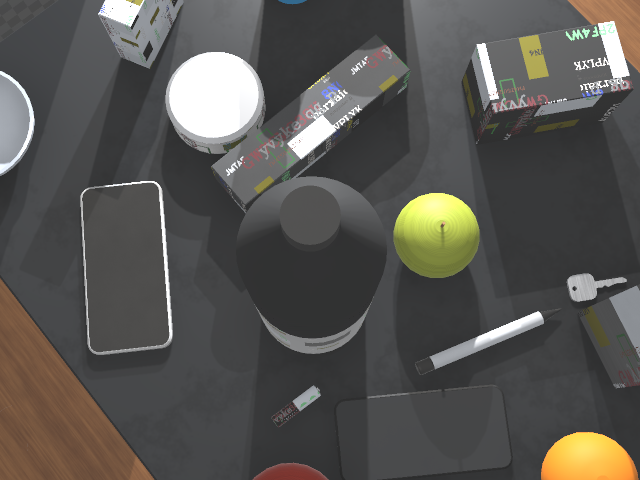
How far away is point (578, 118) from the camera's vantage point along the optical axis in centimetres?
71.9

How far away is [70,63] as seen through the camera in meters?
0.757

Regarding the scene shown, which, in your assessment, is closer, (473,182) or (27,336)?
(473,182)

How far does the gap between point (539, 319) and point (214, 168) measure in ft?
0.987

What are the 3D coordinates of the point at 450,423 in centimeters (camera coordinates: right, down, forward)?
(10.7, 15.0, 67.9)

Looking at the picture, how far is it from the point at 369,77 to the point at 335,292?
312 mm

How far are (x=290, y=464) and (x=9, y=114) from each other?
397 millimetres

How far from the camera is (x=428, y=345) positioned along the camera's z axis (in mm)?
701

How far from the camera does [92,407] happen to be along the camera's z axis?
4.774ft

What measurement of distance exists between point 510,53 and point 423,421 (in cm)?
31.0

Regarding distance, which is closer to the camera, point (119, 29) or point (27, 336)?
point (119, 29)

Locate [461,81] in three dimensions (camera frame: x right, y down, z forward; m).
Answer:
(0.128, -0.144, 0.752)

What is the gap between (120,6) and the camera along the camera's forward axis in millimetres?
680

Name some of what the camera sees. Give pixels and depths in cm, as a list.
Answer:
- can (215, 102): 71.2 cm
- phone (125, 268): 70.7 cm

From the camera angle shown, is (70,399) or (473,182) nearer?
(473,182)

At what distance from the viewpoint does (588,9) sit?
5.336 feet

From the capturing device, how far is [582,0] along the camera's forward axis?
163.1 centimetres

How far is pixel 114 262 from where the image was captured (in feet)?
2.322
